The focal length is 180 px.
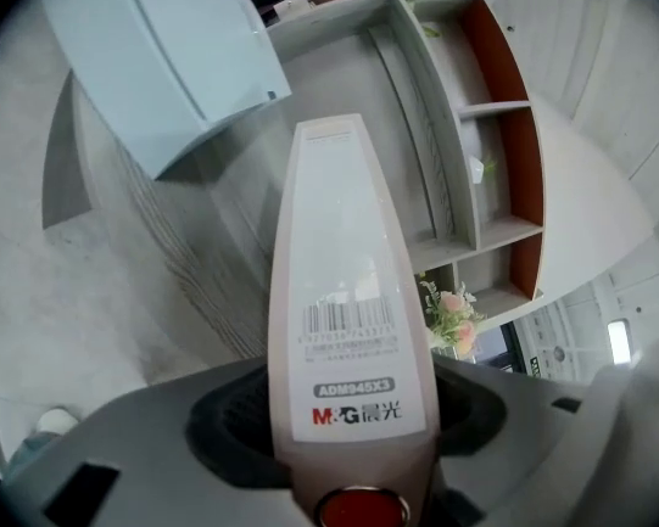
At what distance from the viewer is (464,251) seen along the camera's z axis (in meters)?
0.364

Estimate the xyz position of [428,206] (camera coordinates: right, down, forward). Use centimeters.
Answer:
(26.4, -15.6, 44.3)

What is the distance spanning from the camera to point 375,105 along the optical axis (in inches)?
13.98

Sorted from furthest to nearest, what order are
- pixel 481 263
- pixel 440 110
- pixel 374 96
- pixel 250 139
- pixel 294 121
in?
pixel 481 263, pixel 294 121, pixel 374 96, pixel 440 110, pixel 250 139

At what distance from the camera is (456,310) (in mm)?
364

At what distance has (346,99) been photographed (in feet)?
1.176

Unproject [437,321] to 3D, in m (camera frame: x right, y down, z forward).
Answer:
(0.266, 0.146, 0.398)

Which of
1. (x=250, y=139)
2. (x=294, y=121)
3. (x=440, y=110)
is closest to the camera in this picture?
(x=250, y=139)

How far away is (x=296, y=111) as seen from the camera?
38.6 cm

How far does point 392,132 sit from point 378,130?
0.119ft

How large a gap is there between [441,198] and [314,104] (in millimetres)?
406

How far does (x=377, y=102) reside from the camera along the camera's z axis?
352 mm

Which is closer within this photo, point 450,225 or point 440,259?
point 440,259

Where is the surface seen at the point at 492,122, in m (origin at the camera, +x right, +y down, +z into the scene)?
(0.423, -0.382, 0.304)

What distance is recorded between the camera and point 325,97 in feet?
1.192

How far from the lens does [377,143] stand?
398 millimetres

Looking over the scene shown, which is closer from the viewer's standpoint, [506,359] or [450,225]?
[450,225]

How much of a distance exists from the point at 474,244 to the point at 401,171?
25.5 centimetres

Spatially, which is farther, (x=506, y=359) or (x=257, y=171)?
(x=506, y=359)

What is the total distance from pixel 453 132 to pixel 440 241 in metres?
0.278

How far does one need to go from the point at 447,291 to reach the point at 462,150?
352 mm

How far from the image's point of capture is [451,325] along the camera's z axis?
1.185ft

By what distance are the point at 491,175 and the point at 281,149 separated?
0.544 meters
